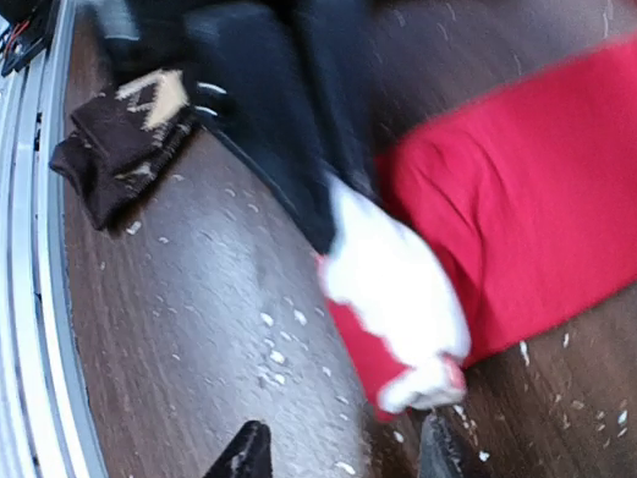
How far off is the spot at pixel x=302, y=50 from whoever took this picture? 111 mm
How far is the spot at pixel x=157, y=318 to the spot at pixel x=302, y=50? 125 mm
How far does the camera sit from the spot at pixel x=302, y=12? 104 mm
